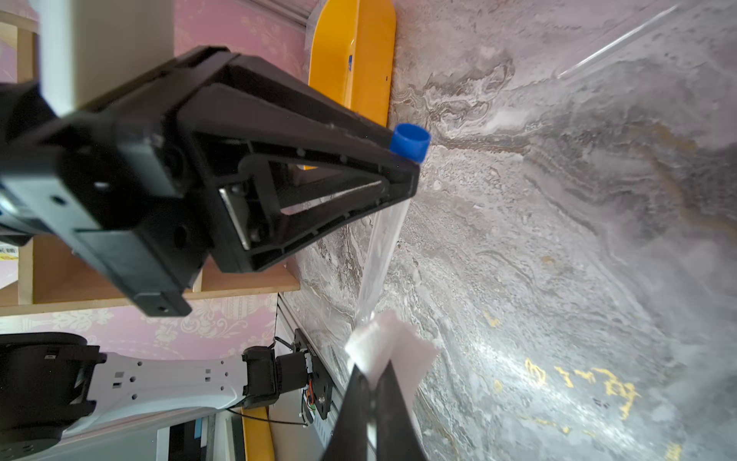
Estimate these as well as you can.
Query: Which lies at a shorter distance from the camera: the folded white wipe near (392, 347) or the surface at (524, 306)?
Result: The folded white wipe near (392, 347) and the surface at (524, 306) differ in depth, and the closer of them is the folded white wipe near (392, 347).
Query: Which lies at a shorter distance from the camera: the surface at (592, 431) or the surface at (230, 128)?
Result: The surface at (592, 431) and the surface at (230, 128) differ in depth, and the closer of them is the surface at (230, 128).
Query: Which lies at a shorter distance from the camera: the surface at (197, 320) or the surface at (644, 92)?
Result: The surface at (197, 320) and the surface at (644, 92) differ in depth, and the closer of them is the surface at (644, 92).
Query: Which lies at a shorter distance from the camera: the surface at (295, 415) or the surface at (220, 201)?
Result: The surface at (295, 415) and the surface at (220, 201) differ in depth, and the closer of them is the surface at (220, 201).
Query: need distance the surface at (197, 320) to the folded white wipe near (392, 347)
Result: Straight-line distance, the surface at (197, 320) to the folded white wipe near (392, 347): 31.2 in.
